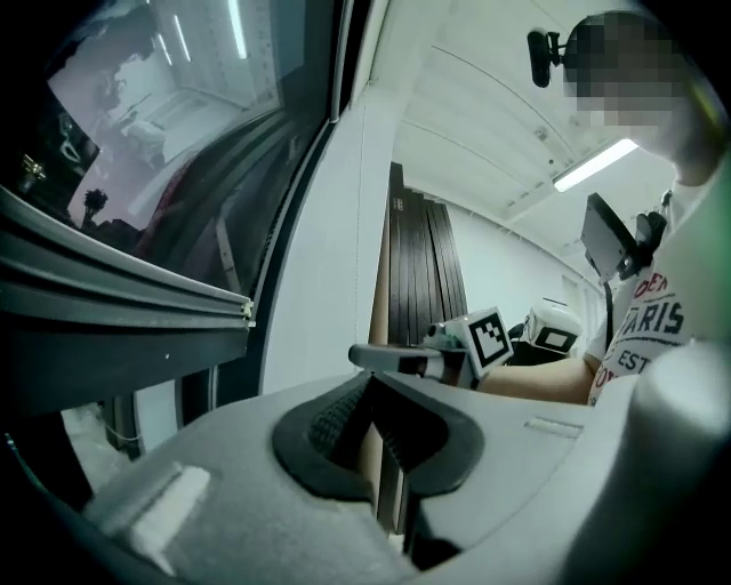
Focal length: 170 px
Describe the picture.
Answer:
A wide-angle view from a gripper shows a person with a blurred face and a head-mounted camera standing in a white room, with a dark reflective window on the left and dark planks leaning against the wall.
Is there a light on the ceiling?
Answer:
Yes, a bright tube light is on the ceiling.
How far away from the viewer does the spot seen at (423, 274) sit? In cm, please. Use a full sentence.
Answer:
Along the camera's viewing axis, the spot seen at (423, 274) is 67.2 cm out.
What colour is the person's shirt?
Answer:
The person's shirt is white.
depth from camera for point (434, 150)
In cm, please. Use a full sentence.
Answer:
Along the camera's viewing axis, point (434, 150) is 143.7 cm out.
